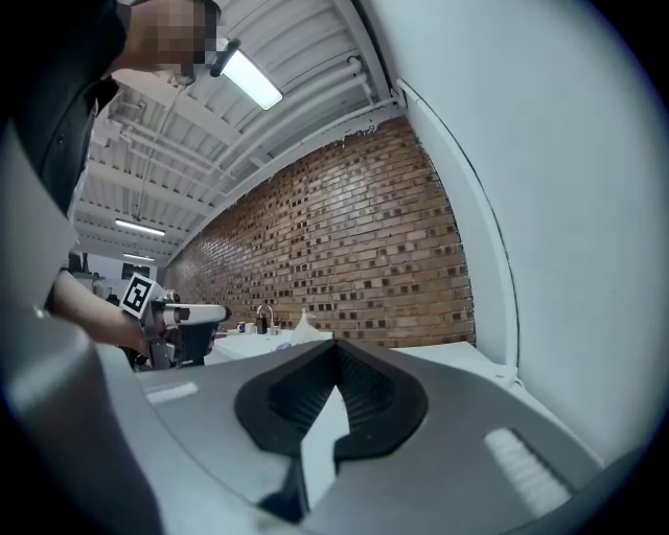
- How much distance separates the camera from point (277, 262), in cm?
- Point (277, 262) sits about 131.6 cm away.
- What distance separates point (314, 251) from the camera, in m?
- Looks like 1.158 m.
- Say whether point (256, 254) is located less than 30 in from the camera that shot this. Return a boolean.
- false
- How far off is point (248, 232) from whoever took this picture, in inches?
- The depth is 63.8 in.
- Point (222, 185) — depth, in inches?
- The depth is 82.0 in.
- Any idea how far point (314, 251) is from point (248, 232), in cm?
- Roughly 98.5 cm in a straight line.
